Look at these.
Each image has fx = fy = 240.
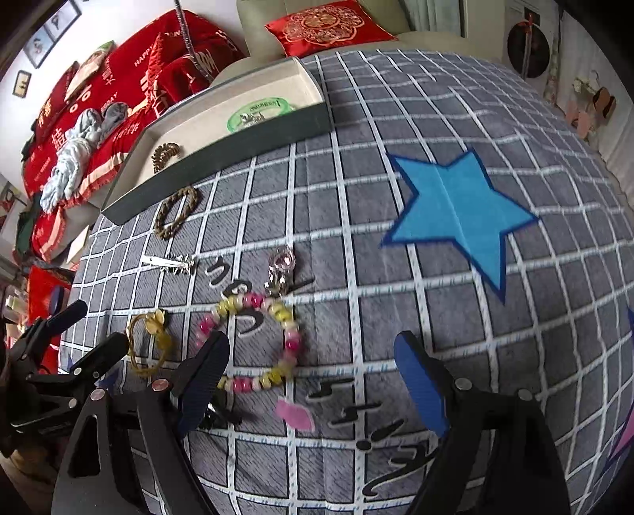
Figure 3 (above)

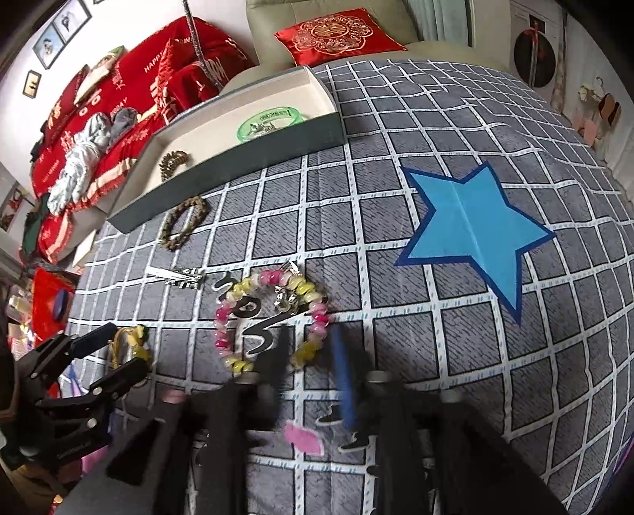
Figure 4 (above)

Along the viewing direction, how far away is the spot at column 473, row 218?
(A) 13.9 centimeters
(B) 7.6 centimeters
A
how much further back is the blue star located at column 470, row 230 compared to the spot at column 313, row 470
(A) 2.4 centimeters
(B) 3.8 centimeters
B
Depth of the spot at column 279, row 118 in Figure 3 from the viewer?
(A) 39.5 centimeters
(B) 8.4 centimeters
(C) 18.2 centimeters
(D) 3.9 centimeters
C
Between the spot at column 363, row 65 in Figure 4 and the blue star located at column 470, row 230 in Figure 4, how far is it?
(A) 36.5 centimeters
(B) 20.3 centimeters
A
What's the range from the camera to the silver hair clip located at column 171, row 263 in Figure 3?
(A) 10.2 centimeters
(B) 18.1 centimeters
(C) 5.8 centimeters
B
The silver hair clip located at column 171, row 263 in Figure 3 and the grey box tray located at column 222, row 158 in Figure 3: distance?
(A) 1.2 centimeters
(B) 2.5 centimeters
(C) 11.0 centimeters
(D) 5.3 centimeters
C
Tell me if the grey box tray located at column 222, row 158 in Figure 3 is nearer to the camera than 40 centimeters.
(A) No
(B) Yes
B
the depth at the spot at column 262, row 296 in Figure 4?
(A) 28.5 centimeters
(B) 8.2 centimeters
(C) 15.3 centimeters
C
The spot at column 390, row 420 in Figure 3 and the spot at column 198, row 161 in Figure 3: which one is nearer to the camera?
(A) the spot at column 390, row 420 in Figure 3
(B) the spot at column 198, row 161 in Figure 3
A
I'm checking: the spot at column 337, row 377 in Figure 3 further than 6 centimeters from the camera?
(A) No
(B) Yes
B
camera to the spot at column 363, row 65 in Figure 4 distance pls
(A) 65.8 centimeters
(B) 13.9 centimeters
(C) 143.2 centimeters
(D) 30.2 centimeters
D
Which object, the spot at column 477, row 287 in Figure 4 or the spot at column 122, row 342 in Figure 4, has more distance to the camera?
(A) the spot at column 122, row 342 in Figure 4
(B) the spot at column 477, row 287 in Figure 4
A
